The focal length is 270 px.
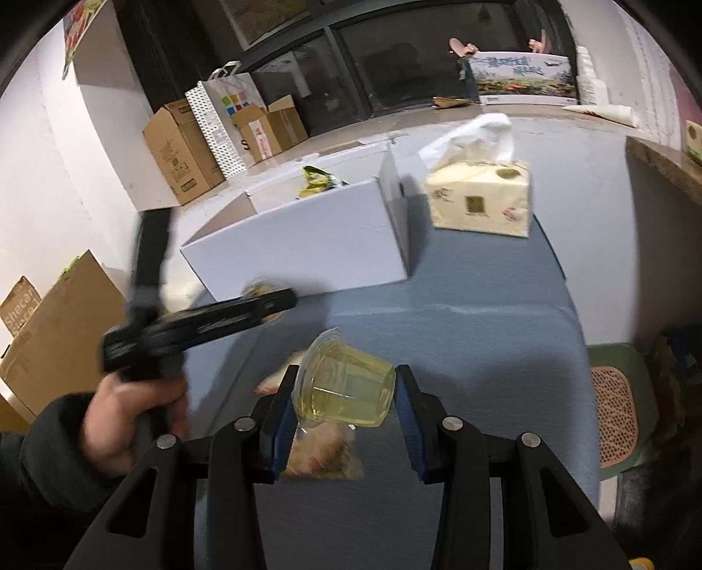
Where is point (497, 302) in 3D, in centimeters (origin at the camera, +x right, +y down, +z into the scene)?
(14.1, -0.1, 22.4)

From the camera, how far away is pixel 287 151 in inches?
29.54

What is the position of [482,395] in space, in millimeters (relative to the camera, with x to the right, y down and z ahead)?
(99, 67, 170)

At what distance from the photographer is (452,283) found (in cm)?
26.3

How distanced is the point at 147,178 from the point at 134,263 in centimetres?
98.4

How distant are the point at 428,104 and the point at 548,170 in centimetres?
61.5

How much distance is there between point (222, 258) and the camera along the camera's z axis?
317 millimetres

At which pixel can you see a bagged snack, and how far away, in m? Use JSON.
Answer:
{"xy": [325, 456], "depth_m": 0.164}

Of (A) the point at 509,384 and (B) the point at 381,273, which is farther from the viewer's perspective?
(B) the point at 381,273

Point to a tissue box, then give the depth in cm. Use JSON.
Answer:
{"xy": [481, 202], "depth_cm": 27.5}

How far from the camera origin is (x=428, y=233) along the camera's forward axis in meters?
0.345

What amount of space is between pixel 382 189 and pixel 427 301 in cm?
11.5

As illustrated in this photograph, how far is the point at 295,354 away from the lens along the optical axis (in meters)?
0.265

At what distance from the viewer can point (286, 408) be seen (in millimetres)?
84

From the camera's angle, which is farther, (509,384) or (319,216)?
(319,216)

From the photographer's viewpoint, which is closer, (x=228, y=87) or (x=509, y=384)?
(x=509, y=384)

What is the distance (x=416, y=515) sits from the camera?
0.125m

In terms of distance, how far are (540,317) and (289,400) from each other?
0.219 meters

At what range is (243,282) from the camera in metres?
0.339
